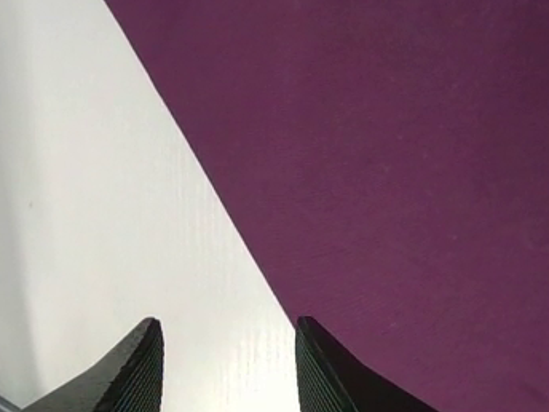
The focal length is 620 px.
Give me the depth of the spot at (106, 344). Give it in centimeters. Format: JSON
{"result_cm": 38.9}
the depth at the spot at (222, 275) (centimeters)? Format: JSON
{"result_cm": 31.3}
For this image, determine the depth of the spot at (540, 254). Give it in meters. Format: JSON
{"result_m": 0.226}
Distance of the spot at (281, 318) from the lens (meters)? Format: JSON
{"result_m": 0.301}
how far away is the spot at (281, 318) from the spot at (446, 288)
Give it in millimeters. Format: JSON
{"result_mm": 86}
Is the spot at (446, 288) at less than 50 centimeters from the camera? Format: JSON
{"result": true}
